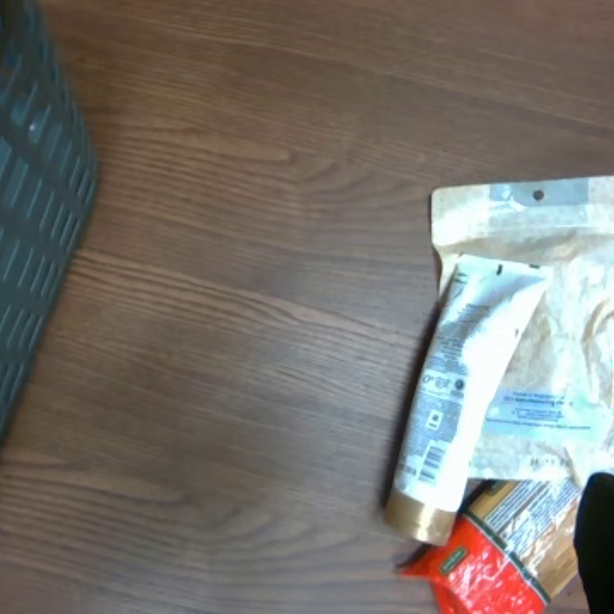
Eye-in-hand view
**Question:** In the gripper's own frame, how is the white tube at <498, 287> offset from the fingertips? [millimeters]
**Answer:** 162 mm right, then 93 mm down, then 304 mm forward

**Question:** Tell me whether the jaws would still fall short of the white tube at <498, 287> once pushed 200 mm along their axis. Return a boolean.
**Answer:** True

